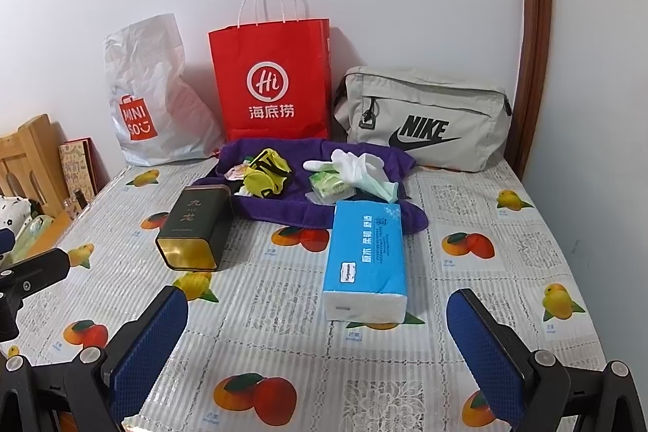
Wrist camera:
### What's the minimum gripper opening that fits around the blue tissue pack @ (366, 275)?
Looks like 84mm.

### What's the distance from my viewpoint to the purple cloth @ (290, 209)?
Maybe 460mm.

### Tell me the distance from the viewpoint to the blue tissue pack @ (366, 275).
The blue tissue pack @ (366, 275) sits about 314mm away.

